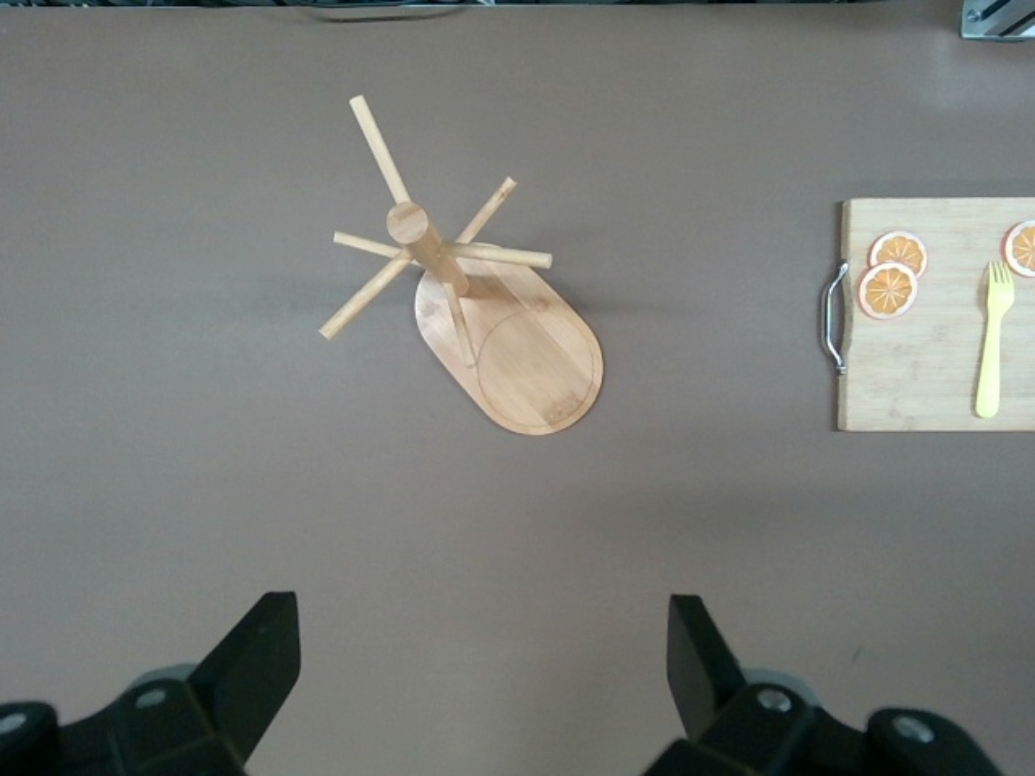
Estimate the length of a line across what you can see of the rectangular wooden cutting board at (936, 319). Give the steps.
Actual span: about 23.5 cm
Edges: (936, 199), (936, 429)
Span in the image = 429 - 199 = 230 px
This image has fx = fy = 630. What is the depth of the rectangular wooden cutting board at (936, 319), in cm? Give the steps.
Depth = focal length * actual span / span in the image = 630 * 23.5 / 230 = 64.4 cm
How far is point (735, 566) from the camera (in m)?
0.665
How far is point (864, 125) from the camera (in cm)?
64.3
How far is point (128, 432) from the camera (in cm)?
65.8
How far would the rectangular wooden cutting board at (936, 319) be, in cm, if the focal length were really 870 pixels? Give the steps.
Depth = focal length * actual span / span in the image = 870 * 23.5 / 230 = 88.9 cm
